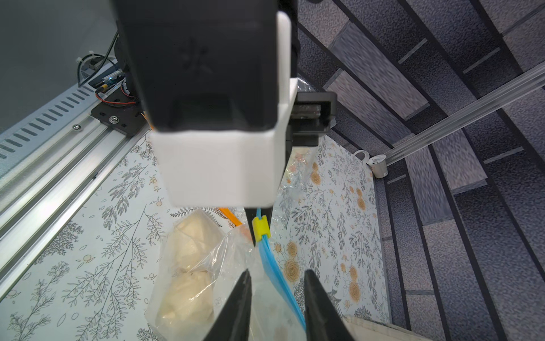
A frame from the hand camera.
Lining up with the floral table cover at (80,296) — what's the left/right and up/down move for the gripper?
1. 25.0 centimeters right, 15.3 centimeters down
2. 25.0 centimeters right, 15.3 centimeters up
3. 25.0 centimeters left, 15.3 centimeters up
4. 25.0 centimeters left, 15.3 centimeters down
4.
Forward distance along the approach axis, fingertips to the floral table cover?
1. 5.8 centimeters
2. 12.8 centimeters
3. 18.9 centimeters
4. 8.6 centimeters
4.
